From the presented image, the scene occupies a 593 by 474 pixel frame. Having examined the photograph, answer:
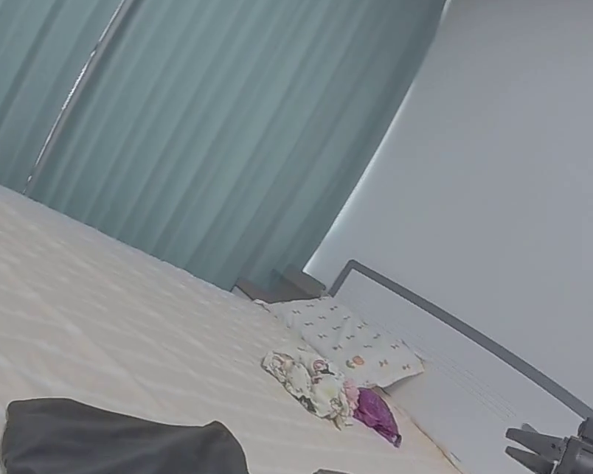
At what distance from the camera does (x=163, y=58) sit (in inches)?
64.55

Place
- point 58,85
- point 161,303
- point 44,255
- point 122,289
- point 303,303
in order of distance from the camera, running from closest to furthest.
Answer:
point 44,255, point 122,289, point 161,303, point 58,85, point 303,303

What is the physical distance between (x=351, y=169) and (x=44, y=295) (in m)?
2.087

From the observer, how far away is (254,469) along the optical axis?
1.689 feet

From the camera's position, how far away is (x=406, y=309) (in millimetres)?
1835

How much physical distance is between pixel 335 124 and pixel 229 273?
104.8 centimetres

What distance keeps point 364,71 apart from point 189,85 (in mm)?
1079

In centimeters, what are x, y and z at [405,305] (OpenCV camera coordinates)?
(51.3, 30.1, 185.1)

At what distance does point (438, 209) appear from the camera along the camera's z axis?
2.013 meters

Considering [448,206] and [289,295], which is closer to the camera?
[448,206]

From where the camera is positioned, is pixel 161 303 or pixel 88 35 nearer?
pixel 161 303

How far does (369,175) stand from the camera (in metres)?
2.441

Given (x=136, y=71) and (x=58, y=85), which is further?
(x=136, y=71)

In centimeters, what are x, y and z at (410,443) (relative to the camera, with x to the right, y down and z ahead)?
(42.6, 65.8, 123.7)

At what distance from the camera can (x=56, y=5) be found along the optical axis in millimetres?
1306

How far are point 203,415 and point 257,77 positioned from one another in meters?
1.746

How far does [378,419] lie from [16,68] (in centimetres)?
190.1

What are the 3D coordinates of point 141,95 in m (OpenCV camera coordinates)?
(-0.657, -0.669, 1.626)

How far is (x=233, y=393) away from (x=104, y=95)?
1.434 metres

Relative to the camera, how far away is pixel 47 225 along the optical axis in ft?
3.260

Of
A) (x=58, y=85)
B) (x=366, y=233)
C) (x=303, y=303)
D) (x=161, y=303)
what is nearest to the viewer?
(x=161, y=303)

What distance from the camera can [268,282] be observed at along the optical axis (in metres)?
2.357

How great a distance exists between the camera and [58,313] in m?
0.530
